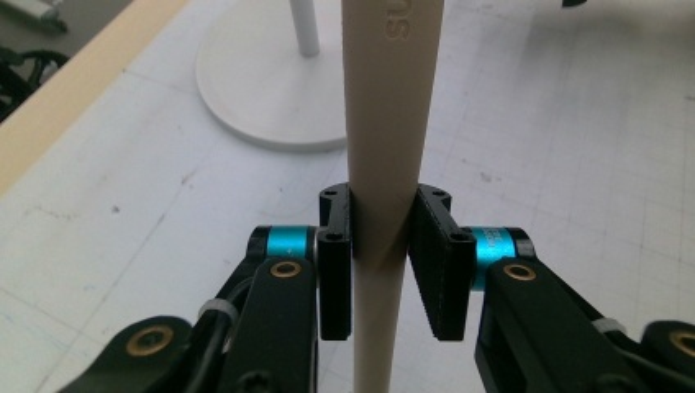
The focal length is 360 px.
Input: What depth would a depth sensor at the camera report for the surface at x=443, y=352, in centimeters?
Output: 21.8
Input: How far is the tapered handle at x=386, y=164 from where the picture was taken, in centimeters? If it isn't there, say "N/A".
Output: 8.6
